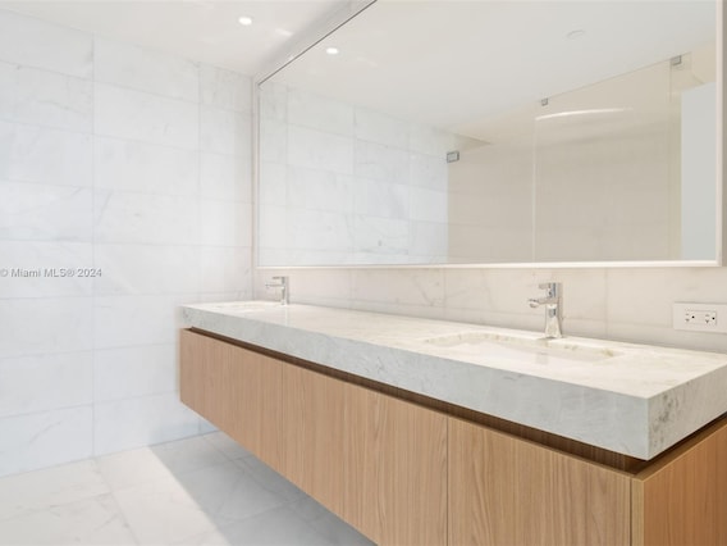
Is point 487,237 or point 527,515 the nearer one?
point 527,515

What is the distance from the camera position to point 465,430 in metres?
1.08

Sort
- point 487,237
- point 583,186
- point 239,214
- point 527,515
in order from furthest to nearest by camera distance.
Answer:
point 239,214
point 487,237
point 583,186
point 527,515

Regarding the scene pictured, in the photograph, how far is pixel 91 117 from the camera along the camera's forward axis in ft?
8.10

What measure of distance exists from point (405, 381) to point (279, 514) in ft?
3.82

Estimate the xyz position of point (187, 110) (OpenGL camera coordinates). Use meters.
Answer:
(-1.07, 0.99, -2.81)

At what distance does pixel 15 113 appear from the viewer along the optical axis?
2259 mm

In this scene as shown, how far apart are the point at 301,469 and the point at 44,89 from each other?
2268 millimetres

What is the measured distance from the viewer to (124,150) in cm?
258

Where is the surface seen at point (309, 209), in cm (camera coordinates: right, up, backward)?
(-32, 36, -268)

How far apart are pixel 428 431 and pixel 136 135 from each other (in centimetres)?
237

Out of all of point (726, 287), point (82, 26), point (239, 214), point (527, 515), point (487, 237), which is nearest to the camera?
point (527, 515)

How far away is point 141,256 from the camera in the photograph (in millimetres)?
2652

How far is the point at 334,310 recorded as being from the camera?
2.40 metres

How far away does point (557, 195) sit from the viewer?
1535 mm

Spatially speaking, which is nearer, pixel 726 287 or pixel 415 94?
pixel 726 287

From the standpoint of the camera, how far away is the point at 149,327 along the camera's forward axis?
269cm

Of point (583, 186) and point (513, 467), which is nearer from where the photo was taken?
point (513, 467)

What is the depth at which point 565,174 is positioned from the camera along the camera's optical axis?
4.96 ft

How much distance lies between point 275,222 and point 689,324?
7.24 ft

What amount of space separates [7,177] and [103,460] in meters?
1.54

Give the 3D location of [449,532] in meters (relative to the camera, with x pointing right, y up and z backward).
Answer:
(0.20, -0.61, -1.12)

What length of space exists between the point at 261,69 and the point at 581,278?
2.35m
